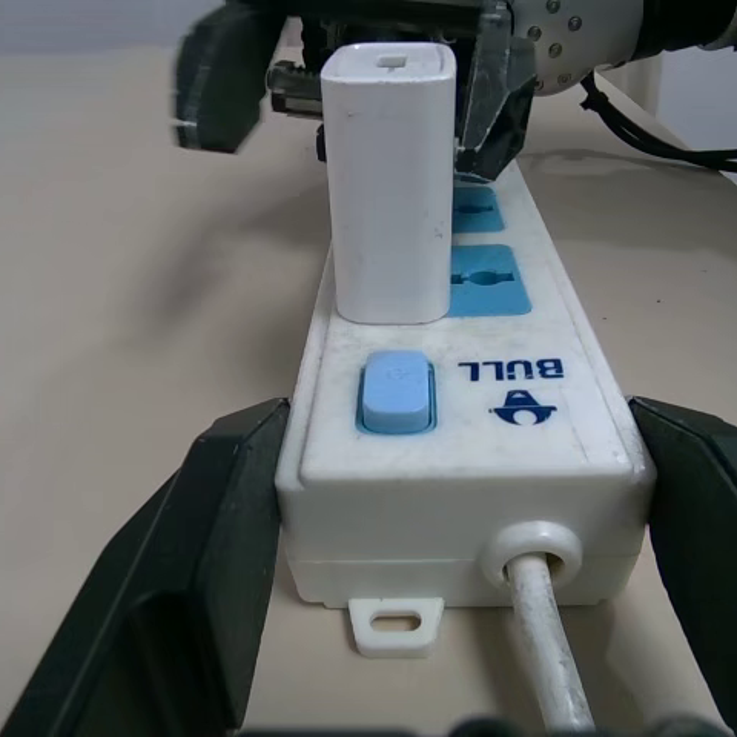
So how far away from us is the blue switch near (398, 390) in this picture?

98 millimetres

